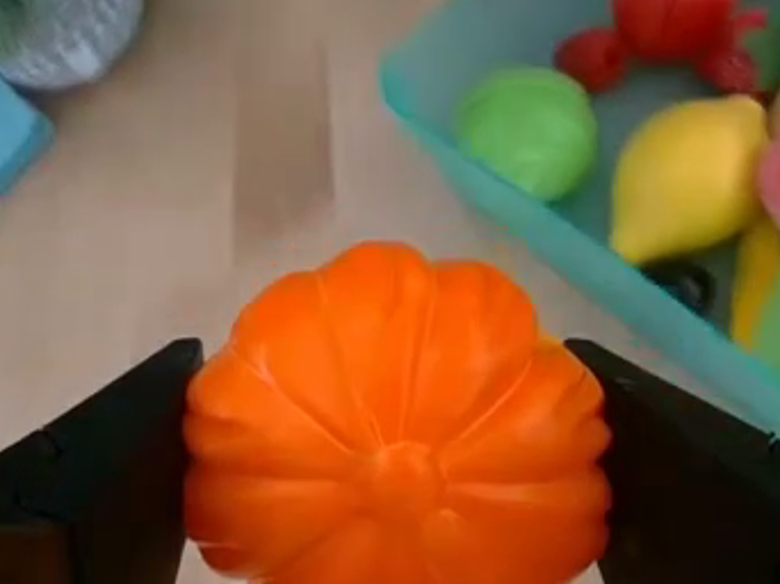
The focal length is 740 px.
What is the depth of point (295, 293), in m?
0.08
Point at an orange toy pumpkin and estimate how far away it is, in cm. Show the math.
Pixel: (400, 498)
Edge pixels: (190, 447), (605, 447)
Size in the image = 605 - 190 = 415 px
Actual size: about 4.5 cm
Distance = focal length * actual size / size in the image = 740 * 4.5 / 415 = 8.0 cm
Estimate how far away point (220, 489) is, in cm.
7.9
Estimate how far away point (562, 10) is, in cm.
27.2
